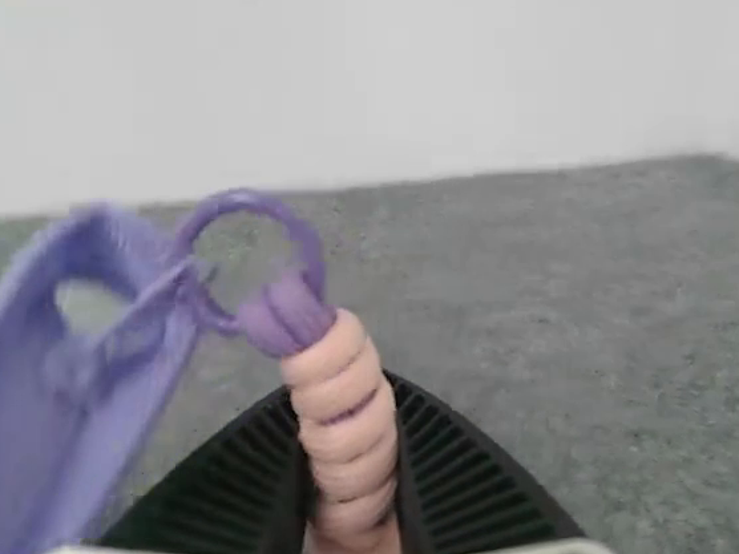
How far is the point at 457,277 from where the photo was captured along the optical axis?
0.392 m

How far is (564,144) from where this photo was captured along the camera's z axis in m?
0.504

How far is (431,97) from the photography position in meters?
0.449

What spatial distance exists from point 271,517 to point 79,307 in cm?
31.3

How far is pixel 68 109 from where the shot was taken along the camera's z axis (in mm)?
393

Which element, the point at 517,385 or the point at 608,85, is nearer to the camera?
the point at 517,385

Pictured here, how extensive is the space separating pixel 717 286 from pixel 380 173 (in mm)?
255

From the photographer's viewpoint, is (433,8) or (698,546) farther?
(433,8)

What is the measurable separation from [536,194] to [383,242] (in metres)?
0.140

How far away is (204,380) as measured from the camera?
32.3cm

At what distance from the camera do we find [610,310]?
370 mm

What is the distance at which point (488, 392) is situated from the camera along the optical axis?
0.321 metres

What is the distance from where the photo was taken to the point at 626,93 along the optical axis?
0.488 m

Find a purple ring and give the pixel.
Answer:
(250,255)

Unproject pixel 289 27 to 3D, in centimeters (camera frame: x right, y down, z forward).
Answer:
(-5.2, -16.3, 39.1)

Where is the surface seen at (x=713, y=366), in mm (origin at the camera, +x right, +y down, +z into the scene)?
(197, 51, 337)

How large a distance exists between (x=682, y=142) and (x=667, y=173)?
61mm
